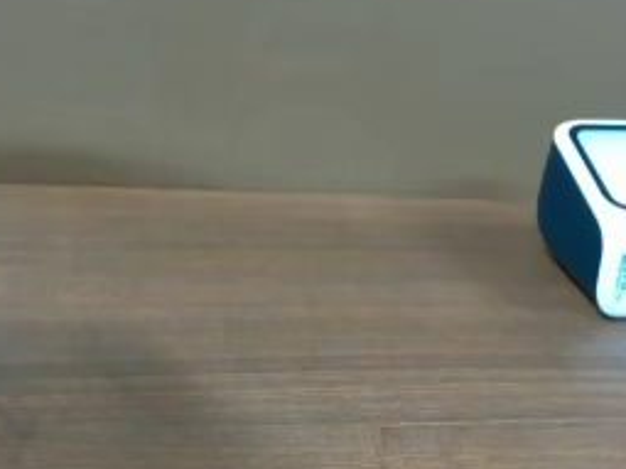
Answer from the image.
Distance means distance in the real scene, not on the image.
1. Report the point-to-point distance between the spot at pixel column 55, row 303 and the spot at pixel column 52, row 106. No need to be exact.
Best guess: 19 cm.
2. What distance is there between the spot at pixel column 128, row 460 and the spot at pixel column 165, row 11? No need to be exact.
Roughly 34 cm in a straight line.
3. At what distance from the camera does the spot at pixel column 55, row 303 appear? No need to be exact.
Depth: 47 cm.
4. Tell me the distance between the camera and the spot at pixel column 87, row 310. No need to be exact.
The depth is 46 cm.
5. Could you work out the distance between the spot at pixel column 590, row 288 and the spot at pixel column 580, row 325? No need to be exact.
About 3 cm apart.
6. The spot at pixel column 128, row 460 is how far from the camera? No need to be exact.
35 cm, roughly.
